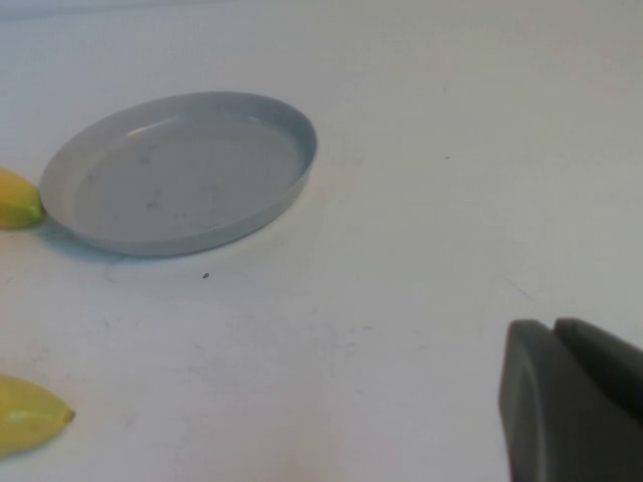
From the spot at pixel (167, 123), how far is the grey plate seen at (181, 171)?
0.067 metres

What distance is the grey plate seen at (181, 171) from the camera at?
0.437 metres

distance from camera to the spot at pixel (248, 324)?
0.320 metres

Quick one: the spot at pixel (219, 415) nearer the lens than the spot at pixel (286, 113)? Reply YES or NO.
YES

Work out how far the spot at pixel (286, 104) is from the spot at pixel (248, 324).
0.210 metres

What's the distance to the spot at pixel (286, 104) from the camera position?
0.465 metres

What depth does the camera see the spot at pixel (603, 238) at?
0.346 metres

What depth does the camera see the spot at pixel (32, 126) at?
0.517 metres

